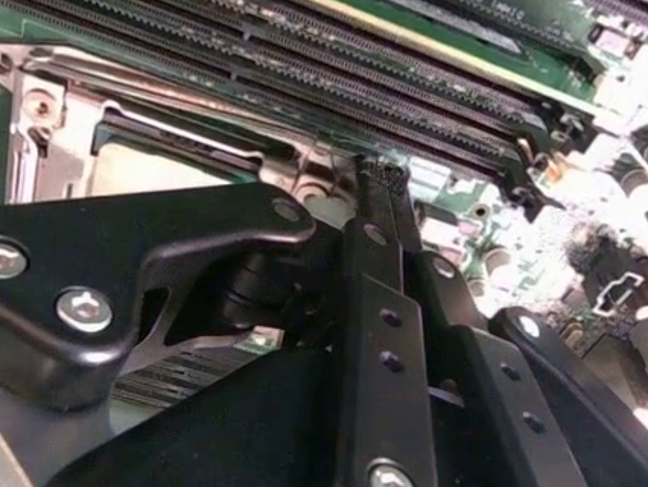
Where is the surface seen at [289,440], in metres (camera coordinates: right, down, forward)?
(-0.004, 0.024, 0.073)

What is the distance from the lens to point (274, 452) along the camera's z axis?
70 mm

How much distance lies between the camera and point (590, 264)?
17.0cm

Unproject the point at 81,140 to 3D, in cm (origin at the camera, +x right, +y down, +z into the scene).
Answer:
(-5.9, -2.5, 14.6)

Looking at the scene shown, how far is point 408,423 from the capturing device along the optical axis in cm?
7.4

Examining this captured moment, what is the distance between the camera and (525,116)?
14.2 centimetres

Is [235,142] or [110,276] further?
[235,142]

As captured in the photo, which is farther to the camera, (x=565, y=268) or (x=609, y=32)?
(x=565, y=268)

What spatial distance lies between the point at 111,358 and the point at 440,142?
10.0 cm

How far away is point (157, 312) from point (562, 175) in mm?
93

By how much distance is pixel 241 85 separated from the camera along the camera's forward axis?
0.456 ft

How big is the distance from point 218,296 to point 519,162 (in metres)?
0.086

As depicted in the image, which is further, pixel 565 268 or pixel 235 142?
pixel 565 268

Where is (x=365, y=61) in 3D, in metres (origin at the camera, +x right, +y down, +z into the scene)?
(0.010, -0.042, 0.138)

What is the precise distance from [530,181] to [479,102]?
0.89 inches

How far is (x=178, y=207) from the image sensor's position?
0.099m

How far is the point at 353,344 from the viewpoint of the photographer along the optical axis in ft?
0.273

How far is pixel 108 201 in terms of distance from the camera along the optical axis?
0.093 metres

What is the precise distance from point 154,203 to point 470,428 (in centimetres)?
6.0

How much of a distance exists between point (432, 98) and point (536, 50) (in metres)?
0.025

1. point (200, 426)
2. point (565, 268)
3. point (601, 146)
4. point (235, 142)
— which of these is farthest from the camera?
point (565, 268)

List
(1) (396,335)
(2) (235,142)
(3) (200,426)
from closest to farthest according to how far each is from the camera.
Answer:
(3) (200,426) → (1) (396,335) → (2) (235,142)

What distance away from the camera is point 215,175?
15.0cm
